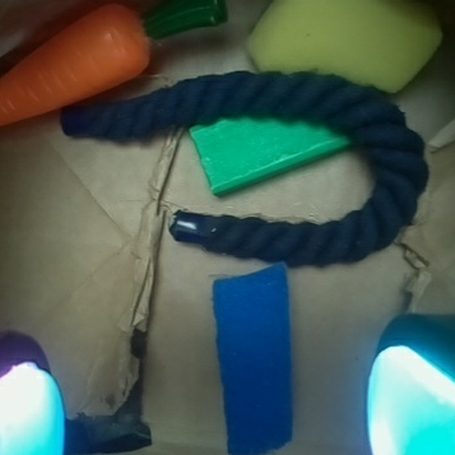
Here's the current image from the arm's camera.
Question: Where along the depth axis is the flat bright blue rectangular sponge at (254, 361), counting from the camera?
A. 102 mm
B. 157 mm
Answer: B

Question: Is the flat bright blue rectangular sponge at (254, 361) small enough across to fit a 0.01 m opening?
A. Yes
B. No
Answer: B

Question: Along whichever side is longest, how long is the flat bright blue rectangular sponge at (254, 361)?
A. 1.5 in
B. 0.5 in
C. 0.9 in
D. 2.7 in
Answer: D

